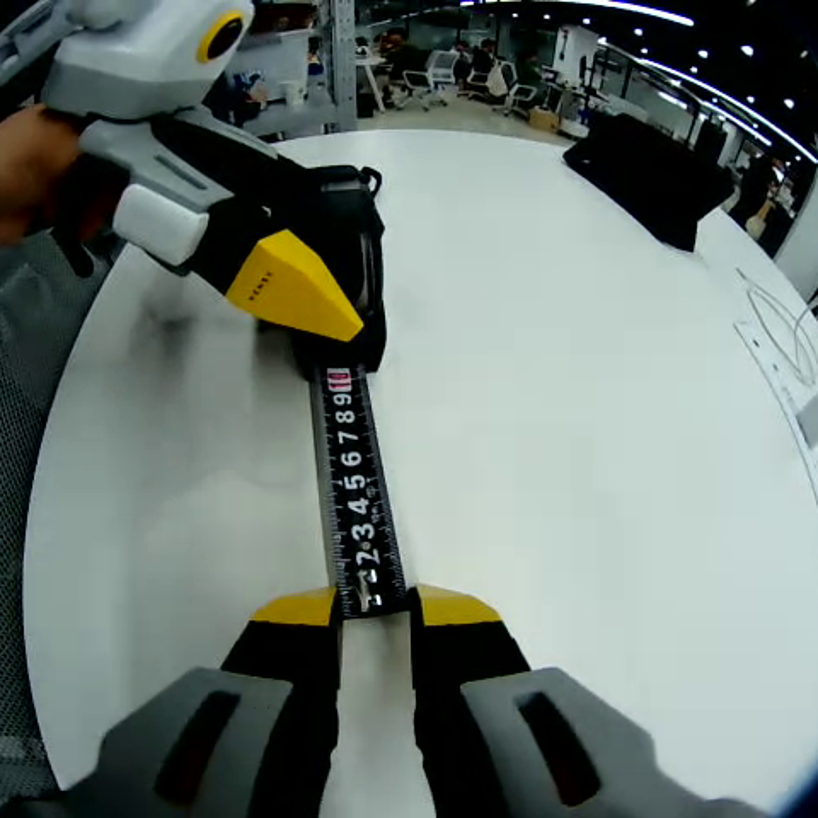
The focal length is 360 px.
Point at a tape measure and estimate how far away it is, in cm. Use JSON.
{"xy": [357, 512], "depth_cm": 12.9}
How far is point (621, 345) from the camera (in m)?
0.19
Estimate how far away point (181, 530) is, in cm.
13.8
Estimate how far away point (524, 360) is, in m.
0.18
